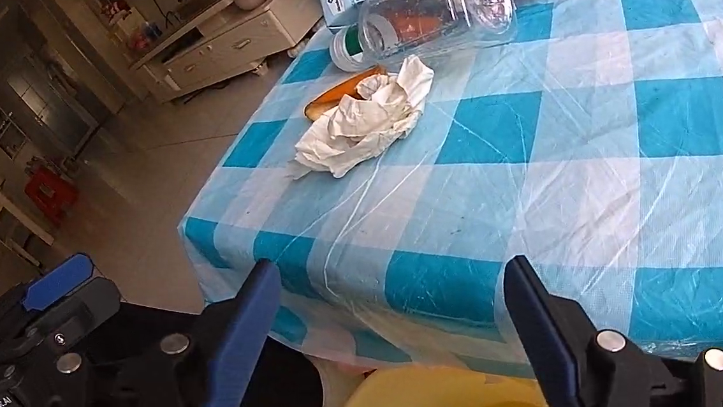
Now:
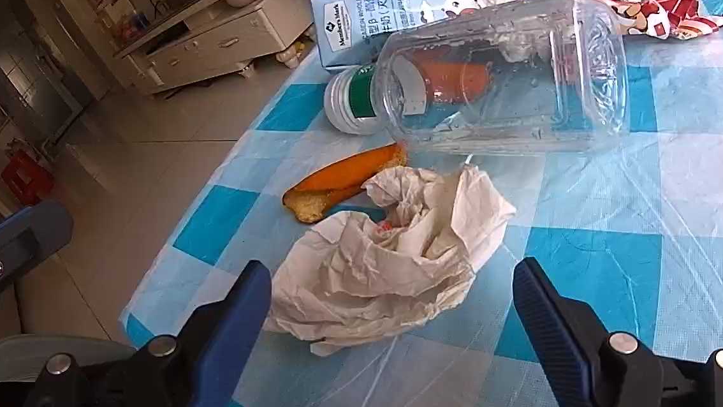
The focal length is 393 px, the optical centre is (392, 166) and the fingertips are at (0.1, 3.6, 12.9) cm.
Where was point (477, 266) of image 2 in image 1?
[415, 103]
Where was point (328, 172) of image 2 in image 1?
[334, 90]
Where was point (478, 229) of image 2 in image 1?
[412, 81]
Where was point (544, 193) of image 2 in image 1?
[470, 81]
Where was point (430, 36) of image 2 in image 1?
out of view
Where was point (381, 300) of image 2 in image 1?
[365, 138]
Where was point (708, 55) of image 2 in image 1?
out of view
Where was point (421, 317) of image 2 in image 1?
[388, 139]
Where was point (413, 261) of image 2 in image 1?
[379, 105]
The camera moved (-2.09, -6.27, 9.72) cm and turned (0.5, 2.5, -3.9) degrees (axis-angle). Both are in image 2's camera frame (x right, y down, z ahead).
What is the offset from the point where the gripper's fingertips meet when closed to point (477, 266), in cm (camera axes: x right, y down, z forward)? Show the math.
Same point in image 1: (415, 103)
Lens distortion: small
With the camera's turn undone = (415, 103) rotated by (-0.5, -2.5, 3.9) degrees = (402, 108)
Parallax in y = 108 − 266 = -158 px
Pixels from centre = 108 − 166 = -58 px
Depth = (focal length × move down − pixels from centre × move ahead) / parallax = (393 × (-6.27) − (-58) × 9.72) / (-158) = (-2464.11 − (-563.76)) / (-158) = -1900.35 / (-158) = 12.0 cm
Right of the camera ≈ 2.7 cm
Down from the camera ≈ 3.2 cm
Offset = (right, down, depth) − fingertips = (2.7, 3.2, 12.0) − (0.1, 3.6, 12.9) = (2.6, -0.4, -0.9) cm
Between the fingers? maybe
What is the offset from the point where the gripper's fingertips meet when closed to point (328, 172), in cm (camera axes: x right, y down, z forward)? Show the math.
Same point in image 1: (334, 90)
Lens distortion: small
With the camera's turn undone = (334, 90) rotated by (-0.5, -2.5, 3.9) degrees = (322, 89)
Parallax in y = 89 − 172 = -83 px
Pixels from centre = 89 − 166 = -77 px
Depth = (focal length × move down − pixels from centre × move ahead) / parallax = (393 × (-6.27) − (-77) × 9.72) / (-83) = (-2464.11 − (-748.44)) / (-83) = -1715.67 / (-83) = 20.7 cm
Right of the camera = (x − centre x) × depth / focal length = (328 − 392) × 20.7 / 393 = -3.4 cm
Down from the camera = (y − centre y) × depth / focal length = (172 − 166) × 20.7 / 393 = 0.3 cm
Offset = (right, down, depth) − fingertips = (-3.4, 0.3, 20.7) − (0.1, 3.6, 12.9) = (-3.5, -3.3, 7.8) cm
Between the fingers? no
